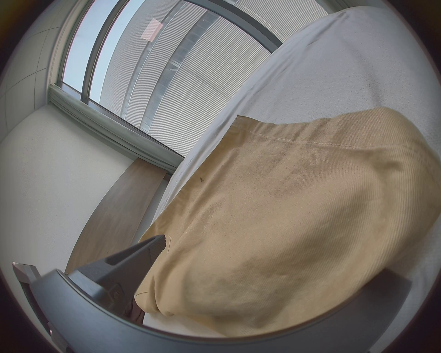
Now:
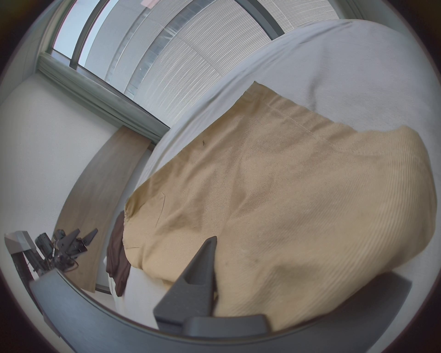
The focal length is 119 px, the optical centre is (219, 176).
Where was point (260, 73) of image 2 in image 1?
[276, 87]
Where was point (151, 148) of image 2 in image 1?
[167, 179]
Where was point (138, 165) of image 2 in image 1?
[154, 197]
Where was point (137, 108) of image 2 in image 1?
[150, 140]
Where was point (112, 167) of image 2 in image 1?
[128, 199]
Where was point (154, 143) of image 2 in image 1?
[169, 173]
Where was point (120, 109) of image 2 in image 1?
[134, 142]
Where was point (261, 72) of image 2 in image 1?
[278, 86]
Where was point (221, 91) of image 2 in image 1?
[232, 116]
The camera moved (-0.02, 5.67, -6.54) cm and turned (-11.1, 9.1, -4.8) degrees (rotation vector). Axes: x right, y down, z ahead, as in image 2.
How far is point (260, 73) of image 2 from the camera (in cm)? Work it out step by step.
In image 1: (276, 87)
Lens distortion: too large to triangulate
Depth ≈ 24.9 cm
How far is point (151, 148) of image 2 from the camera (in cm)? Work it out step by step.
In image 1: (167, 179)
Lens distortion: too large to triangulate
Depth ≈ 123.4 cm
